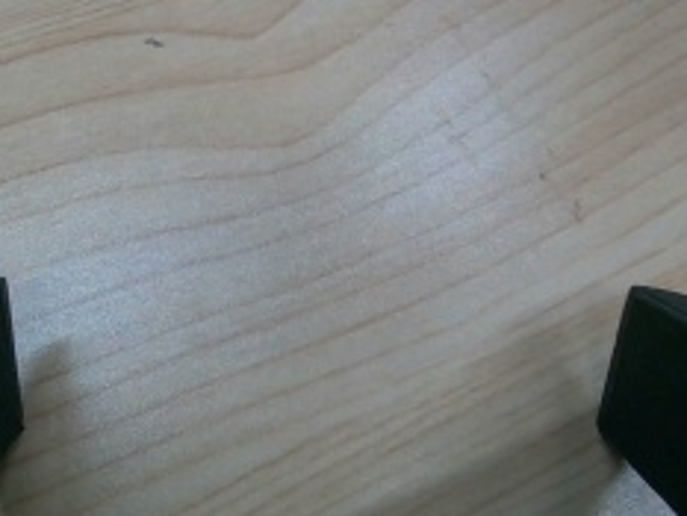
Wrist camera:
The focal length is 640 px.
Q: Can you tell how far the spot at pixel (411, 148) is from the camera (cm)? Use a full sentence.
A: From where the picture was taken, the spot at pixel (411, 148) is about 11.8 cm away.
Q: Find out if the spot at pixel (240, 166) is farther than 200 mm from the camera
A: No.
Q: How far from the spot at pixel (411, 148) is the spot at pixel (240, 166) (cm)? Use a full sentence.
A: The segment joining the spot at pixel (240, 166) and the spot at pixel (411, 148) has a length of 3.1 cm.
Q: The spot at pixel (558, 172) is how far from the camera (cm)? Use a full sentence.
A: Measured from the camera, the spot at pixel (558, 172) is 12.0 cm away.
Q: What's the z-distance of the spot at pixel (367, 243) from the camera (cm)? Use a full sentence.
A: From the viewpoint of this photo, the spot at pixel (367, 243) is 10.9 cm away.
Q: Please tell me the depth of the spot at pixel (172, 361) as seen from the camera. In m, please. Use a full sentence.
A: The z-distance from the camera to the spot at pixel (172, 361) is 0.097 m.
